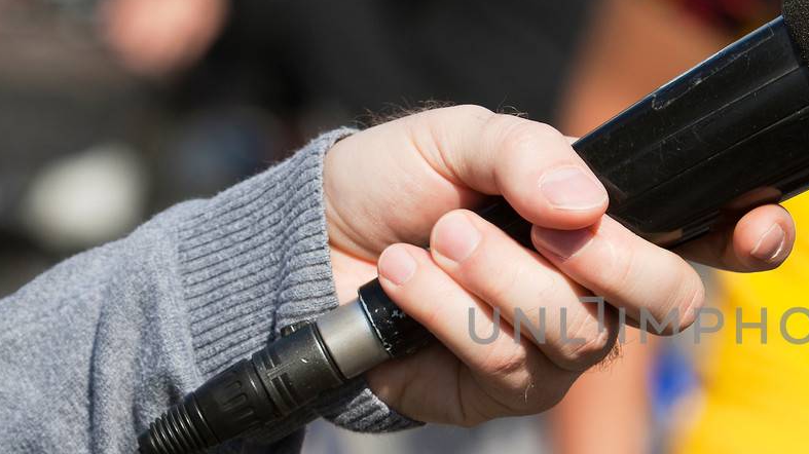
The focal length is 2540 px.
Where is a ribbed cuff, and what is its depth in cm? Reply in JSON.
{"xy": [269, 273], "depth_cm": 58.6}
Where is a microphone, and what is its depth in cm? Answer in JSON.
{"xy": [802, 100], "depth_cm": 55.4}
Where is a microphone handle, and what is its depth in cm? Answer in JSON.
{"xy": [664, 172], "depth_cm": 55.9}
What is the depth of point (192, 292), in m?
0.59
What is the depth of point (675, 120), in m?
0.56
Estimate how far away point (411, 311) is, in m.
0.57
